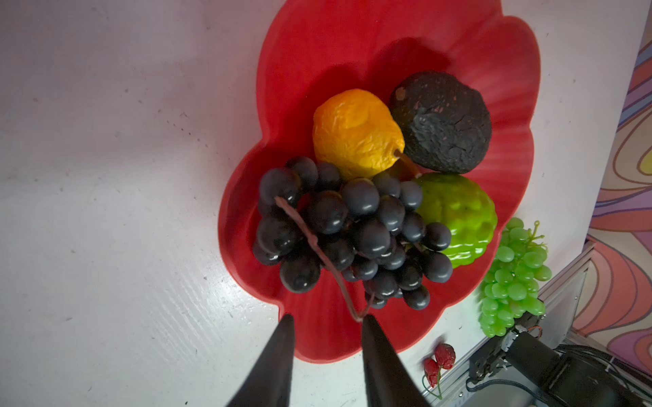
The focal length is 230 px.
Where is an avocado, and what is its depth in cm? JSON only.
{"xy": [440, 113], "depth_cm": 13.5}
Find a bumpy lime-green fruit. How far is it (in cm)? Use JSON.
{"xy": [458, 205], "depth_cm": 15.7}
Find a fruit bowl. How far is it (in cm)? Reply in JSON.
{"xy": [336, 47], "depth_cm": 12.2}
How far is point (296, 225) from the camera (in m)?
0.10
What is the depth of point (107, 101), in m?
0.11
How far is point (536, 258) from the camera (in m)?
0.28
